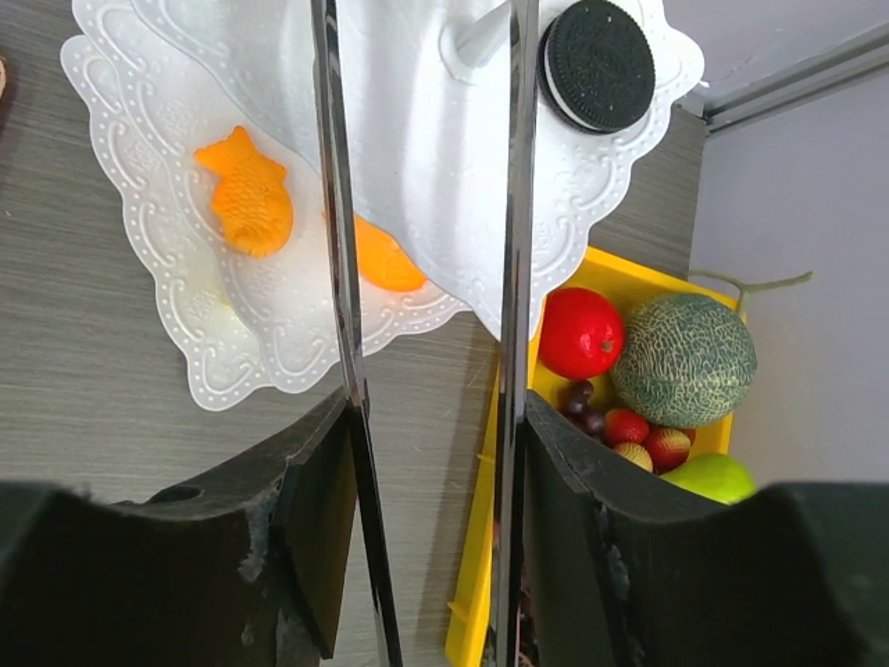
In the image, is the orange sweet seen at x=252, y=202 down or up with respect to the black round sweet seen at x=597, y=63?
(A) up
(B) down
Answer:
B
Is the gripper on the left-hand side of the black round sweet seen at x=597, y=63?
(A) No
(B) Yes
Answer:
B
Horizontally in the photo, is the path from the black round sweet seen at x=597, y=63 to the orange sweet seen at x=252, y=202 to the right or to the left?
(A) left
(B) right
Answer:
A
